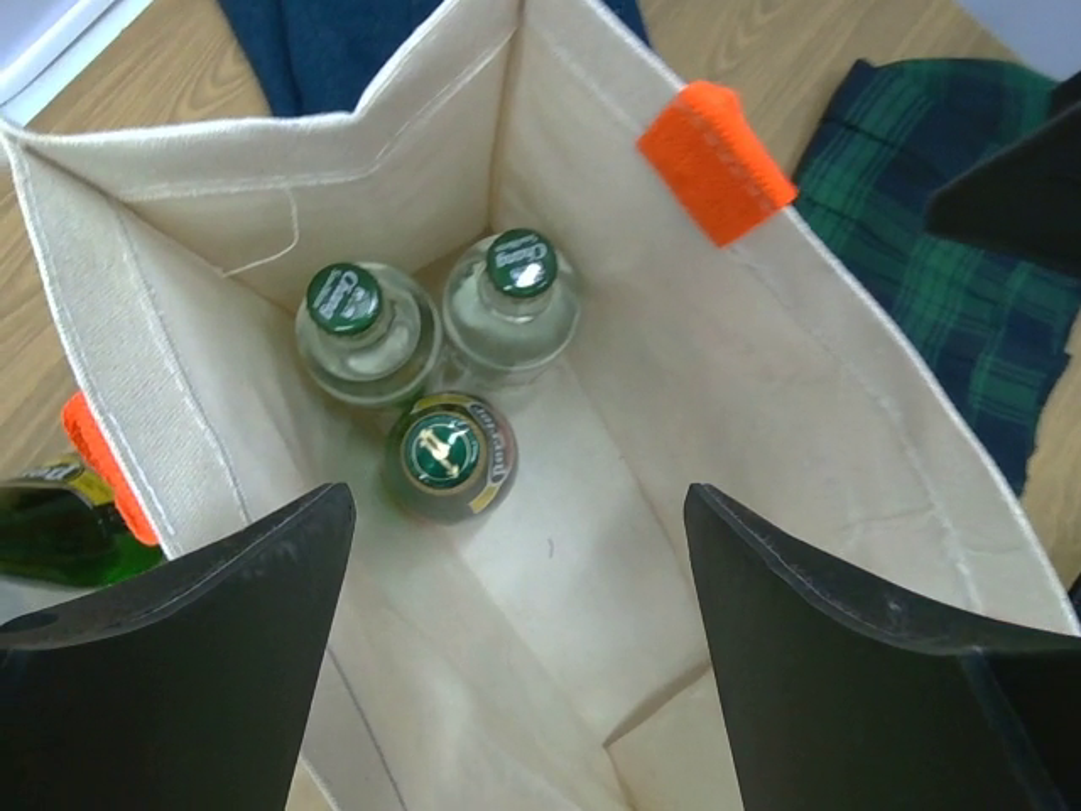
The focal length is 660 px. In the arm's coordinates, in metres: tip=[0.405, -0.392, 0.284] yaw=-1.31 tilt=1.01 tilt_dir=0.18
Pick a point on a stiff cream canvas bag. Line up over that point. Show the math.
Stiff cream canvas bag: at (519, 663)
Spot straight below the gripper: (492, 499)
Gap right in the image ~ 0.020 m
Gap up in the image ~ -0.092 m
Image right, in the arm's axes = (cos(yaw), sin(yaw)) = (cos(-1.31), sin(-1.31)) = (0.258, -0.966)
Image up, in the arm's axes = (-sin(yaw), cos(yaw)) = (0.966, 0.258)
Move = gap right * image right + gap up * image up = 0.020 * (0.258, -0.966) + (-0.092) * (0.966, 0.258) = (-0.084, -0.043) m
Goal = tip + move = (0.405, -0.392) + (-0.084, -0.043) = (0.321, -0.435) m
Length of the move = sqrt((-0.084)**2 + (-0.043)**2) = 0.094 m
Lined up before moving (within 0.02 m)? 0.094 >= 0.02, so no
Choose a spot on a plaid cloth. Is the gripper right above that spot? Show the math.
Plaid cloth: at (988, 316)
Spot straight below the gripper: (492, 499)
Gap right in the image ~ 0.316 m
Gap up in the image ~ 0.112 m
Image right, in the arm's axes = (cos(yaw), sin(yaw)) = (cos(-1.31), sin(-1.31)) = (0.258, -0.966)
Image up, in the arm's axes = (-sin(yaw), cos(yaw)) = (0.966, 0.258)
Move = gap right * image right + gap up * image up = 0.316 * (0.258, -0.966) + 0.112 * (0.966, 0.258) = (0.190, -0.276) m
Goal = tip + move = (0.405, -0.392) + (0.190, -0.276) = (0.595, -0.668) m
Length of the move = sqrt(0.190**2 + (-0.276)**2) = 0.335 m
Lined up (within 0.02 m)? 0.335 >= 0.02, so no
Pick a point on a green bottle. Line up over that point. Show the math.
Green bottle: at (65, 536)
Spot straight below the gripper: (492, 499)
Gap right in the image ~ -0.169 m
Gap up in the image ~ -0.015 m
Image right, in the arm's axes = (cos(yaw), sin(yaw)) = (cos(-1.31), sin(-1.31)) = (0.258, -0.966)
Image up, in the arm's axes = (-sin(yaw), cos(yaw)) = (0.966, 0.258)
Move = gap right * image right + gap up * image up = -0.169 * (0.258, -0.966) + (-0.015) * (0.966, 0.258) = (-0.058, 0.159) m
Goal = tip + move = (0.405, -0.392) + (-0.058, 0.159) = (0.347, -0.233) m
Length of the move = sqrt((-0.058)**2 + 0.159**2) = 0.169 m
Lined up before moving (within 0.02 m)? 0.169 >= 0.02, so no
